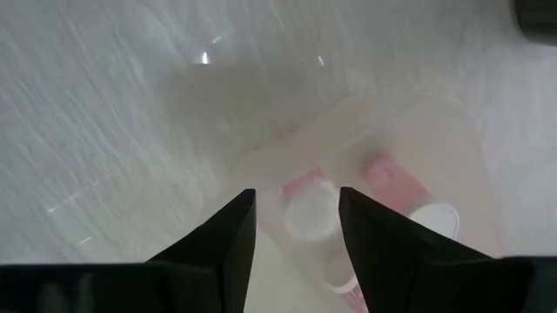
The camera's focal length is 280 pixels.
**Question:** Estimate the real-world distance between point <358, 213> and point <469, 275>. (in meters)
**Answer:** Roughly 0.042 m

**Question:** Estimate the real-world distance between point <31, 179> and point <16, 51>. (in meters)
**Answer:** Roughly 0.079 m

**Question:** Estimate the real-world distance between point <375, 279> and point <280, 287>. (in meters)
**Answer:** Roughly 0.159 m

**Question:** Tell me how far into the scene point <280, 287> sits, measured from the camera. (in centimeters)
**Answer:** Roughly 22.1 cm

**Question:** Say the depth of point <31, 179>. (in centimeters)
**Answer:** Roughly 18.1 cm

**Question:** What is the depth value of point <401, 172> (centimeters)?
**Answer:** Roughly 18.8 cm

